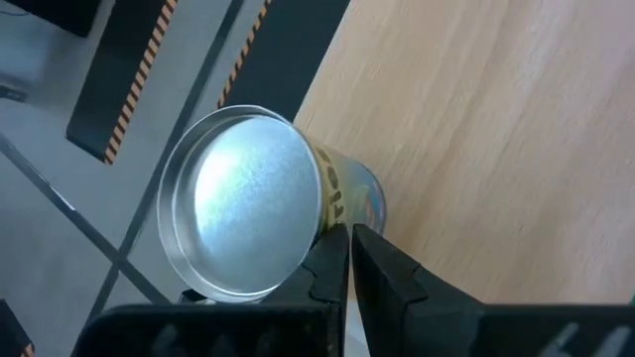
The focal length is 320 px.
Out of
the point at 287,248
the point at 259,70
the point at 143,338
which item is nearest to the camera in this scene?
the point at 143,338

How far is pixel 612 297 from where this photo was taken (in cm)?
14.0

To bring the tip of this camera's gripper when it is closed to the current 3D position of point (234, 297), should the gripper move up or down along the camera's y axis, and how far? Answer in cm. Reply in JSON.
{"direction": "down", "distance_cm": 2.0}

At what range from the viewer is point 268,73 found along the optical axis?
1.213m

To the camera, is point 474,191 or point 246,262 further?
point 474,191

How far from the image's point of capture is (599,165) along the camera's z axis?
148mm

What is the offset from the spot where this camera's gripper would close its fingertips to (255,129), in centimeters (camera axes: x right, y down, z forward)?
(-3.4, -3.8, 0.8)

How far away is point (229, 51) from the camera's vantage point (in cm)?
149.5

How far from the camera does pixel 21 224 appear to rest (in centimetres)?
197.6

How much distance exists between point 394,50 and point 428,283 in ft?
0.529

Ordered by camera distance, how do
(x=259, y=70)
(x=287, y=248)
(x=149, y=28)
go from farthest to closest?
(x=149, y=28) > (x=259, y=70) > (x=287, y=248)

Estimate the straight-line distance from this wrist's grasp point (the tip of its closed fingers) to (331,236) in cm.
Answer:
1.9

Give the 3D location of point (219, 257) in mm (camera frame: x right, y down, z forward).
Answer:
(-36, 27, 115)

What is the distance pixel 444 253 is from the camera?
0.168 metres

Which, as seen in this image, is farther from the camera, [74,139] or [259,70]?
[74,139]

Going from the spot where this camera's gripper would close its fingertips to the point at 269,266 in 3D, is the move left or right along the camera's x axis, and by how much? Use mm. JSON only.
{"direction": "left", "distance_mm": 27}

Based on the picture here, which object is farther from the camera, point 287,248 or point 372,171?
point 372,171

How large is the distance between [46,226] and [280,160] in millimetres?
2410

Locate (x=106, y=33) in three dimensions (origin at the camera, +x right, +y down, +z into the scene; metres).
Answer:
(-1.247, -0.866, 1.854)

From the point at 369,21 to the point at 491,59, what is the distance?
7.5cm

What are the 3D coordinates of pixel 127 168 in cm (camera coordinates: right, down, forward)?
(-101.1, -7.1, 167.3)

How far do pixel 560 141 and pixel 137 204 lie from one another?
1801 millimetres

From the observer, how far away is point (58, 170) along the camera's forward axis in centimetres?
189.8

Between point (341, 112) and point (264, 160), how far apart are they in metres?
0.097

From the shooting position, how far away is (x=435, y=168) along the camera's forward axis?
17.4 centimetres

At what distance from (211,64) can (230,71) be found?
12.4 cm

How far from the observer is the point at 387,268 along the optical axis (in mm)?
72
